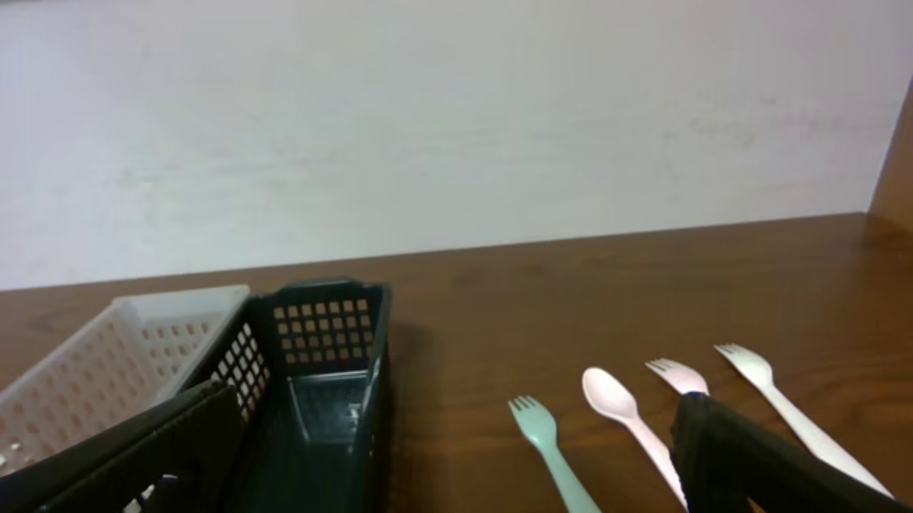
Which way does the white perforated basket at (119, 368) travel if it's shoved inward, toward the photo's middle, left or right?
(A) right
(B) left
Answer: A
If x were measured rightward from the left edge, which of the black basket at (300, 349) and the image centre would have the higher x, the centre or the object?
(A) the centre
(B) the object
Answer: A
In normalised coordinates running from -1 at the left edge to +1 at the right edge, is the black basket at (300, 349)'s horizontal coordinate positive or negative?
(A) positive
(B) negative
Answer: B
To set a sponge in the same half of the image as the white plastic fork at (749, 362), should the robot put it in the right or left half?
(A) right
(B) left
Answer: A
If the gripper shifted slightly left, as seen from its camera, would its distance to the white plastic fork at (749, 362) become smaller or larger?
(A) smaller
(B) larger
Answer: B
